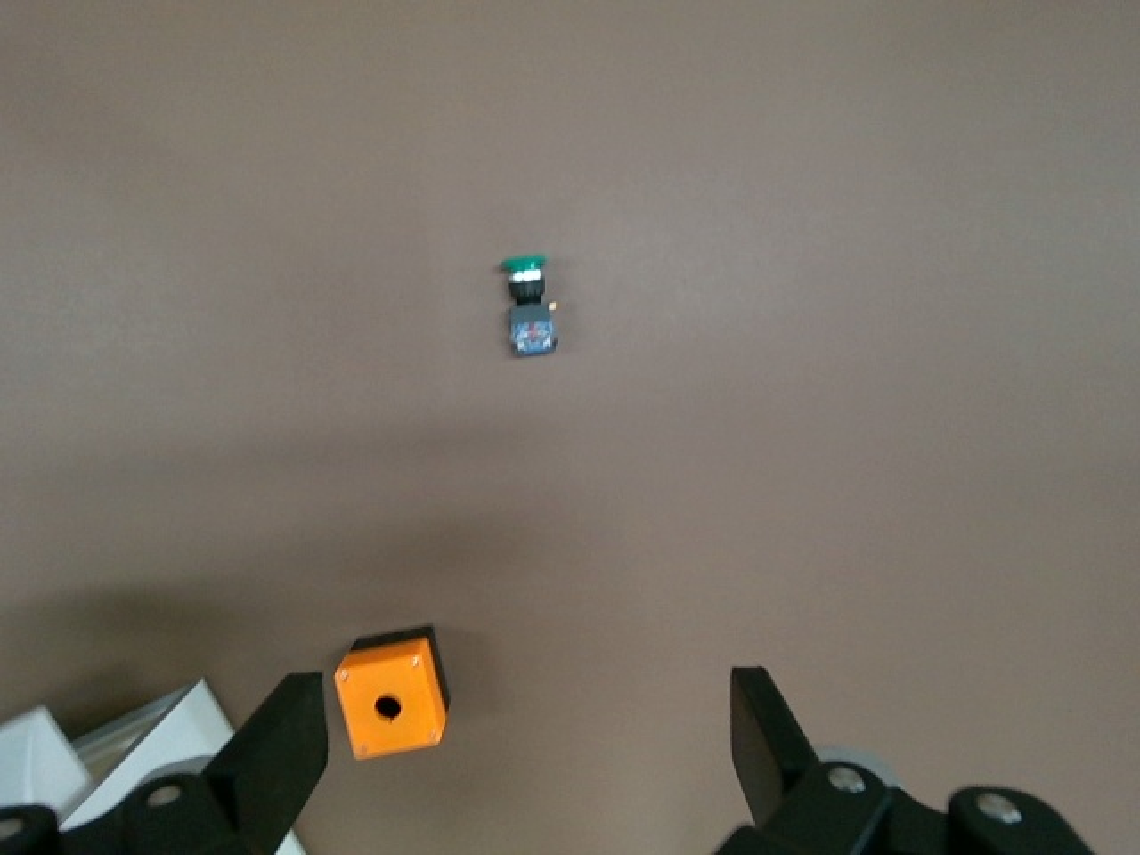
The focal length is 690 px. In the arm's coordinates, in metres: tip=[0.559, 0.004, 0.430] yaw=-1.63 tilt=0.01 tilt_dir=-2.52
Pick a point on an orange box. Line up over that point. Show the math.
Orange box: pixel (389, 677)
Spot straight below the gripper: (553, 436)
Gap right in the image ≈ -0.136 m
Gap up in the image ≈ -0.189 m
Image right, in the arm's axes = (cos(yaw), sin(yaw)) = (cos(-1.63), sin(-1.63)) = (-0.059, -0.998)
Image up, in the arm's axes = (-sin(yaw), cos(yaw)) = (0.998, -0.059)
Move = gap right × image right + gap up × image up = -0.136 × (-0.059, -0.998) + (-0.189) × (0.998, -0.059) = (-0.181, 0.147) m
Goal = tip + move = (0.559, 0.004) + (-0.181, 0.147) = (0.378, 0.151) m
Distance to move = √((-0.181)² + 0.147²) = 0.233 m
Lined up to begin with (within 0.02 m)? 0.233 ≥ 0.02, so no
